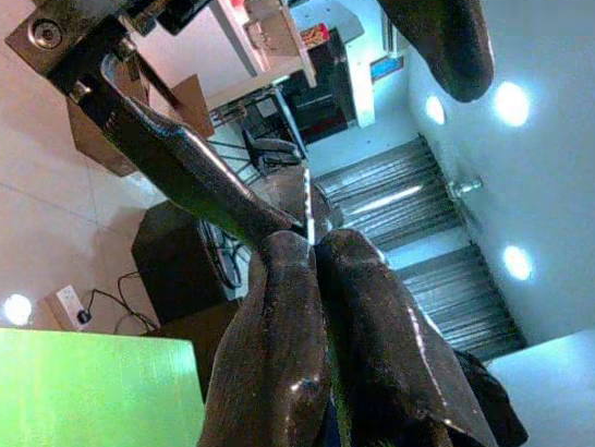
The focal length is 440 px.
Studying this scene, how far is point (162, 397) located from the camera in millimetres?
568

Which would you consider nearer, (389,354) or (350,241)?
(389,354)

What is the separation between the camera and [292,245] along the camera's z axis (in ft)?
0.296

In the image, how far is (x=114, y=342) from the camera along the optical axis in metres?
0.506

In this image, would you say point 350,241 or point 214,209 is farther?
point 214,209

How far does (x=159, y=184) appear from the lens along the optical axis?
4.67 inches

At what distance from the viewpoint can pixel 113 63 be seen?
0.116m

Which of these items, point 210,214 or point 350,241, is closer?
point 350,241

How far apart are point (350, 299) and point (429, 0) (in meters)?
0.080

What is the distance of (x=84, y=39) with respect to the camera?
110 mm

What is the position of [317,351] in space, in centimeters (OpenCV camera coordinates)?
(0.3, 1.8, 6.1)

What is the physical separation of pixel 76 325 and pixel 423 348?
4.210ft

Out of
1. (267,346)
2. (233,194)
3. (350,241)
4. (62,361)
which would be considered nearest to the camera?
(267,346)

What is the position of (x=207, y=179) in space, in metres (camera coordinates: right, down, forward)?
(-0.024, -0.012, 0.115)

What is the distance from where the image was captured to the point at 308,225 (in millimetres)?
118

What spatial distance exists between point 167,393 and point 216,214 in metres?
0.538

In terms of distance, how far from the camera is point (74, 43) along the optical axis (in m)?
0.109

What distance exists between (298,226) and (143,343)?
1.680 ft

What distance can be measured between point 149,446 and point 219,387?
0.532 meters

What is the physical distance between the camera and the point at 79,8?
10.7 cm

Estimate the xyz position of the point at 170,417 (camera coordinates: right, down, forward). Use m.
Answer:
(-0.168, 0.256, 0.569)

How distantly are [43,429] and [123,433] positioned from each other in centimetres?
11.6

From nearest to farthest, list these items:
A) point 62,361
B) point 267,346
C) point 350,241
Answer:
point 267,346 < point 350,241 < point 62,361
